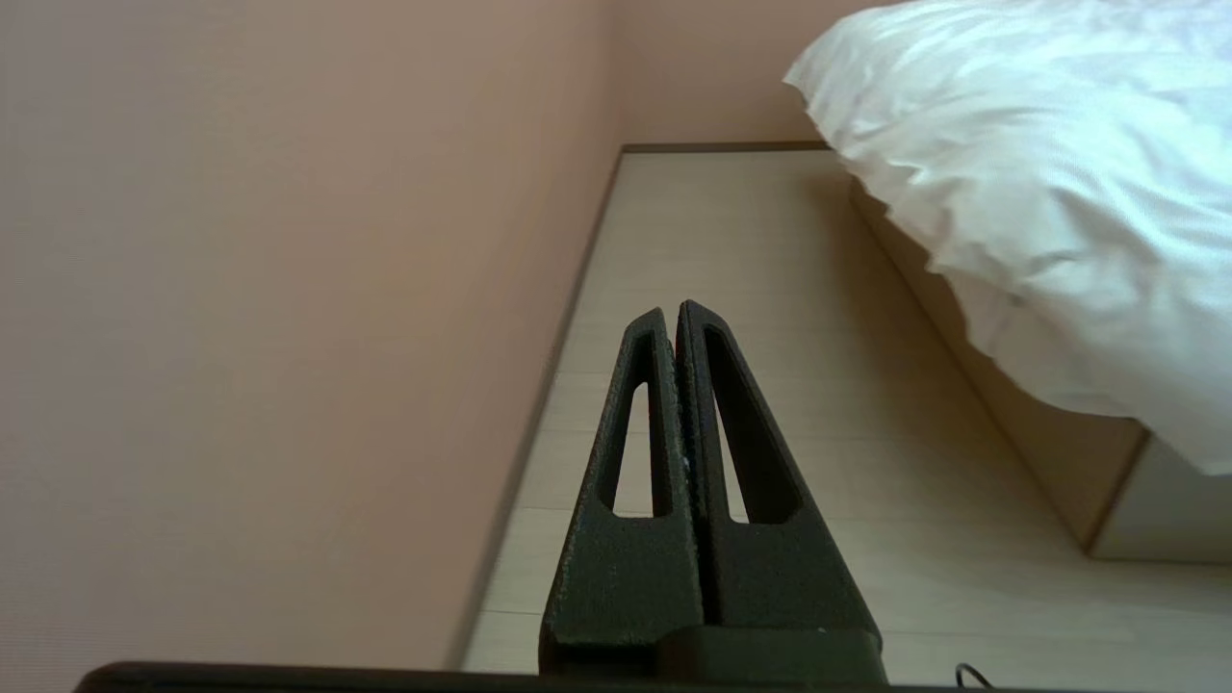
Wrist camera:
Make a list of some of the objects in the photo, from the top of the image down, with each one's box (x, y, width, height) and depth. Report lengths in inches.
- white duvet: [786, 0, 446, 474], 24.6 in
- wooden bed frame: [850, 177, 301, 375], 34.3 in

